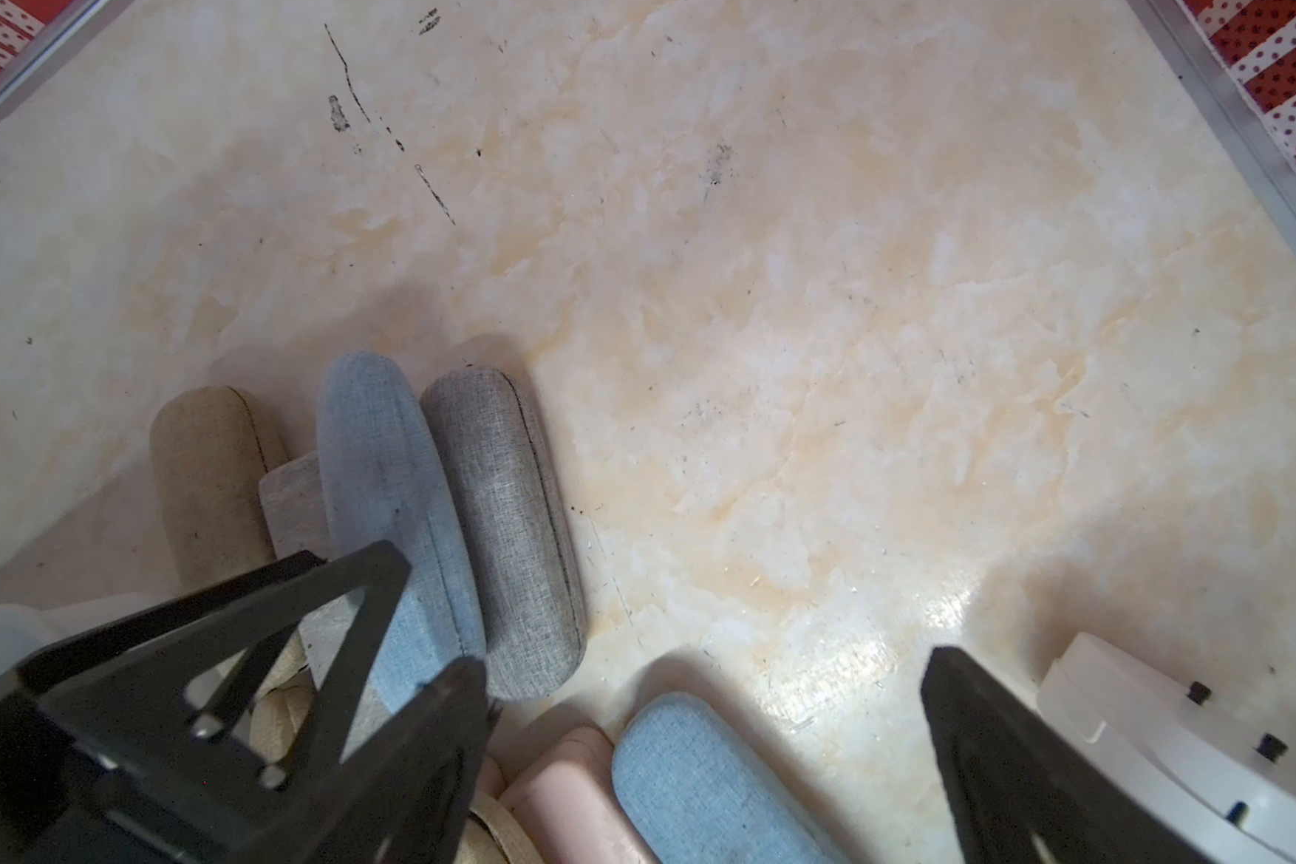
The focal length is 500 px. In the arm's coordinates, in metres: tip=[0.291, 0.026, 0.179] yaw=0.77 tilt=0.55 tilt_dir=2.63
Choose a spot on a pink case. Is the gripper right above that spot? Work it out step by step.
Pink case: at (562, 803)
Going straight down, the gripper lands at: (760, 538)
Offset right in the image ≈ -0.096 m
Offset up in the image ≈ -0.121 m
Image right, in the arm's axes = (cos(yaw), sin(yaw)) = (cos(0.77), sin(0.77)) = (0.718, 0.696)
Image up, in the arm's axes = (-sin(yaw), cos(yaw)) = (-0.696, 0.718)
Move = offset right × image right + offset up × image up = -0.096 × (0.718, 0.696) + (-0.121) × (-0.696, 0.718) = (0.015, -0.154) m
New position = tip + move = (0.291, 0.026) + (0.015, -0.154) = (0.306, -0.128) m
Length of the move = √(0.015² + (-0.154)²) = 0.155 m
Lined up (within 0.02 m)? 0.155 ≥ 0.02, so no
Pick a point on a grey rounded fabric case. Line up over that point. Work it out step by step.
Grey rounded fabric case: at (479, 412)
Going straight down, the gripper lands at: (760, 538)
Offset right in the image ≈ -0.140 m
Offset up in the image ≈ 0.060 m
Image right, in the arm's axes = (cos(yaw), sin(yaw)) = (cos(0.77), sin(0.77)) = (0.718, 0.696)
Image up, in the arm's axes = (-sin(yaw), cos(yaw)) = (-0.696, 0.718)
Move = offset right × image right + offset up × image up = -0.140 × (0.718, 0.696) + 0.060 × (-0.696, 0.718) = (-0.142, -0.054) m
New position = tip + move = (0.291, 0.026) + (-0.142, -0.054) = (0.149, -0.028) m
Length of the move = √((-0.142)² + (-0.054)²) = 0.152 m
Lined up before the move (within 0.02 m)? 0.152 ≥ 0.02, so no
